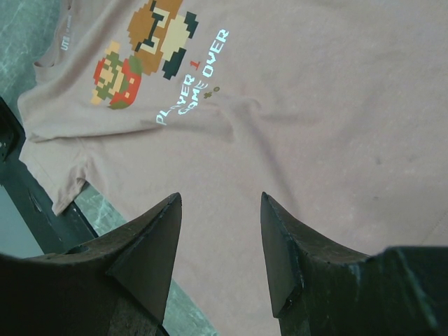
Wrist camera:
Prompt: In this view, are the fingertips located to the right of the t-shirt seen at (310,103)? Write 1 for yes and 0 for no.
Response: 0

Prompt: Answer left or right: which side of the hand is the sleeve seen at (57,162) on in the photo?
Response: left

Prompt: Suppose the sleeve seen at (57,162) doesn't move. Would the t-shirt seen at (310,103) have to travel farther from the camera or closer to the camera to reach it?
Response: farther

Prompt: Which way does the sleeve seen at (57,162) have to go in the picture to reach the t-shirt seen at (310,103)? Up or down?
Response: up

